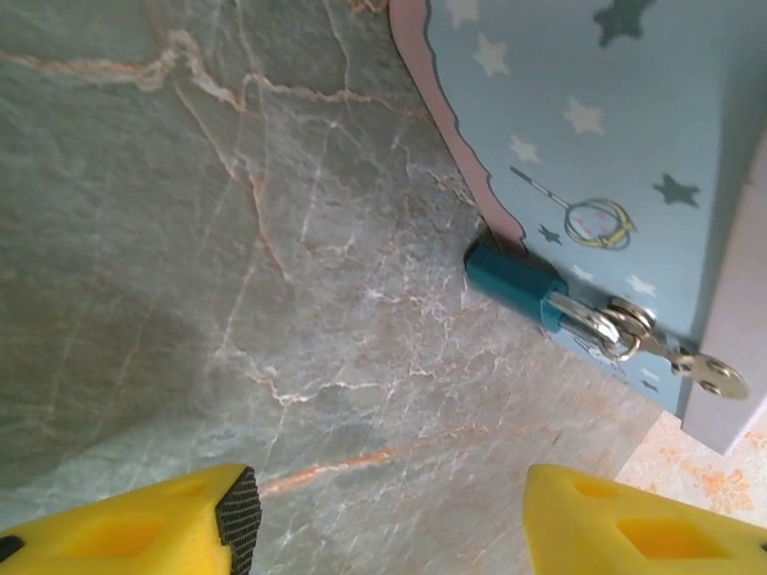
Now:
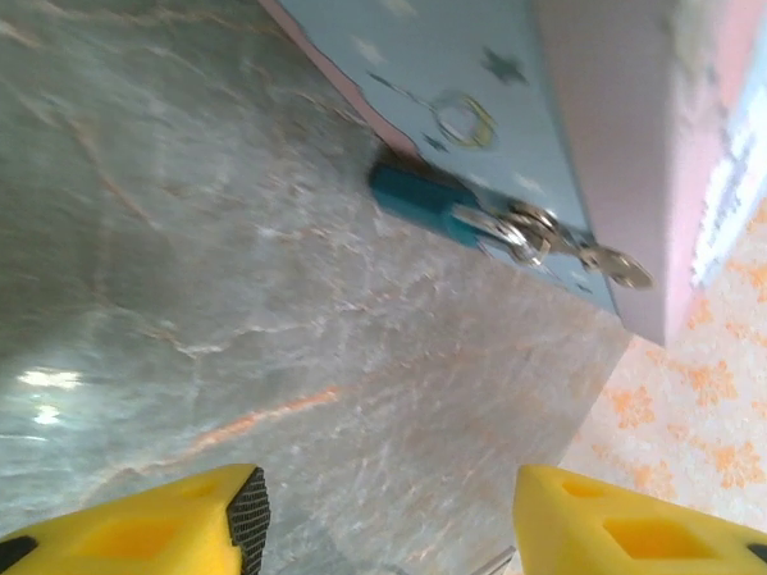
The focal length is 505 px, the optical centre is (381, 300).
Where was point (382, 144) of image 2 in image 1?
[482, 224]
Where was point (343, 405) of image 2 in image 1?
[393, 468]
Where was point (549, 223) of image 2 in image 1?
[648, 323]
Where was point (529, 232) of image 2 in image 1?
[621, 328]
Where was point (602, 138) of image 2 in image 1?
[766, 268]
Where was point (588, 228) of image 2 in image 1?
[692, 336]
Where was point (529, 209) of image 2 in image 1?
[628, 307]
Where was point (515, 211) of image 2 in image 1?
[612, 307]
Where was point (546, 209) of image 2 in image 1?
[647, 310]
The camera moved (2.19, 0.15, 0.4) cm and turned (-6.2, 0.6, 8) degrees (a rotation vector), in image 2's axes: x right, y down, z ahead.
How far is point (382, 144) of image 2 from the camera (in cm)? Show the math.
Match in image 1: (482, 224)
Lens distortion: small
With the camera's turn undone = (482, 224) rotated by (6.2, -0.6, -8) degrees = (463, 154)
Shift in x = 463 − 382 = 81 px
Pixels from centre = 463 − 381 = 82 px
Depth = (focal length × move right − pixels from centre × move ahead) ÷ shift = (505 × 2.19 − 82 × 0.4) ÷ 81 = (1105.95 − 32.8) ÷ 81 = 1073.15 ÷ 81 = 13.2 cm
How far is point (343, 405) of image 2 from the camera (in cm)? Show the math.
Match in image 1: (393, 468)
Lens distortion: small
With the camera's turn undone = (393, 468) rotated by (6.2, -0.6, -8) degrees = (406, 406)
Shift in x = 406 − 343 = 63 px
Pixels from centre = 406 − 381 = 25 px
Depth = (focal length × move right − pixels from centre × move ahead) ÷ shift = (505 × 2.19 − 25 × 0.4) ÷ 63 = (1105.95 − 10) ÷ 63 = 1095.95 ÷ 63 = 17.4 cm
